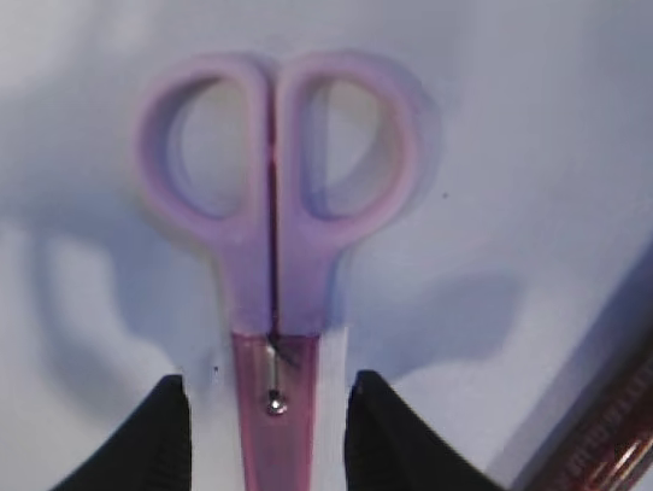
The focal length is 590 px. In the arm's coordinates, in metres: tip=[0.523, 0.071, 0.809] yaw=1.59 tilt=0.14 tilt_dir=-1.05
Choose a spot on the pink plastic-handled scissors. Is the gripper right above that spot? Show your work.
Pink plastic-handled scissors: pixel (274, 249)
Going straight down, the gripper lands at: (267, 370)
Offset right in the image ≈ 0.000 m
Offset up in the image ≈ 0.026 m
Image right, in the arm's axes = (cos(yaw), sin(yaw)) = (cos(1.59), sin(1.59)) = (-0.019, 1.000)
Image up, in the arm's axes = (-sin(yaw), cos(yaw)) = (-1.000, -0.019)
Move = offset right × image right + offset up × image up = 0.000 × (-0.019, 1.000) + 0.026 × (-1.000, -0.019) = (-0.026, 0.000) m
New position = tip + move = (0.523, 0.071) + (-0.026, 0.000) = (0.497, 0.071) m
Length of the move = √((-0.026)² + 0.000²) = 0.026 m
Lined up (within 0.02 m)? 0.026 ≥ 0.02, so no
